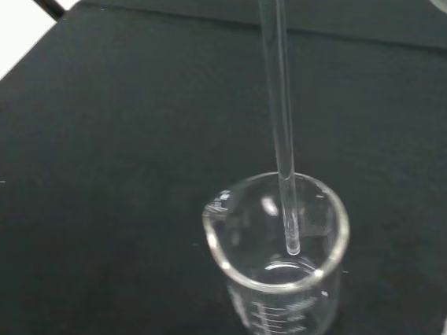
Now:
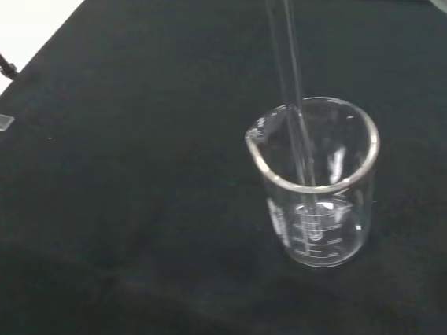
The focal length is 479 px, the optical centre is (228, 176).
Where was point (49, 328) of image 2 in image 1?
out of view
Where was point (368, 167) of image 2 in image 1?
[334, 263]
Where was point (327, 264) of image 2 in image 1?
out of view
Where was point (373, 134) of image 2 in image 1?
[343, 224]
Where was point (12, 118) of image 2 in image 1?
out of view
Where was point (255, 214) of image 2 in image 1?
[215, 280]
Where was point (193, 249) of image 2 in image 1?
[145, 320]
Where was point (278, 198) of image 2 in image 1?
[234, 288]
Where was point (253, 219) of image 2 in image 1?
[213, 287]
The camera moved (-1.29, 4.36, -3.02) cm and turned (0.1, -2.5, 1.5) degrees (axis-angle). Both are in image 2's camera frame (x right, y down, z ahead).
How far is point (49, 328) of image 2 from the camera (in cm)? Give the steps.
Match in image 1: out of view, so can't triangulate
Depth ≈ 33.6 cm
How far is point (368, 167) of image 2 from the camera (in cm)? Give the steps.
Match in image 1: (334, 263)
Lens distortion: small
Without the rotation = (334, 263) rotated by (-0.1, 2.5, -1.5) degrees = (358, 262)
Parallax in y = 262 - 167 = 95 px
Pixels from centre = 262 - 176 = 86 px
Depth = (focal length · move down - pixels from centre · move ahead) / parallax = (479 · 4.36 - 86 · (-3.02)) / 95 = (2088.44 - (-259.72)) / 95 = 2348.16 / 95 = 24.7 cm
